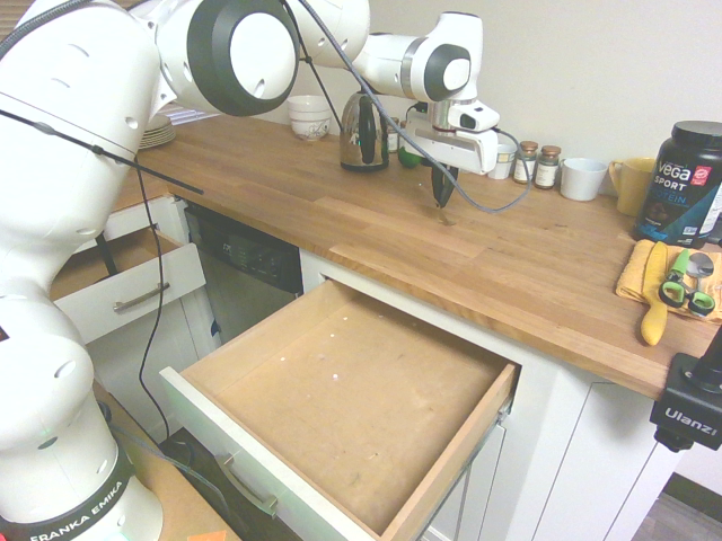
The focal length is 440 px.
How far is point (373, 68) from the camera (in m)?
0.716
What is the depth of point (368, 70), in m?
0.719
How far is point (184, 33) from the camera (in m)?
0.362
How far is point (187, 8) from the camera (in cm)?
36.5
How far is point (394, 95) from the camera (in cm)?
73.7
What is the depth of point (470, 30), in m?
0.697
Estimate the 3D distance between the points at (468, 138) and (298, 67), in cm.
44.8
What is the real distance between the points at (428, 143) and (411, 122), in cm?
5.6
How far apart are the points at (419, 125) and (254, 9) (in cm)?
53.8
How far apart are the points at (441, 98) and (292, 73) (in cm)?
36.4
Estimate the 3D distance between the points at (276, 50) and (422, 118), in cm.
51.6
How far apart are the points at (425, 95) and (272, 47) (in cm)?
37.3
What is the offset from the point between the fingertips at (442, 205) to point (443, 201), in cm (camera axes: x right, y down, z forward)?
-0.2, -0.6, -2.2
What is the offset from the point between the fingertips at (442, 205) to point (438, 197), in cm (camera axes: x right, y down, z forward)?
-1.2, -1.4, -1.4
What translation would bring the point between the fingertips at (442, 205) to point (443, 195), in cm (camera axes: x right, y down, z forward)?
-0.3, -1.6, -2.8
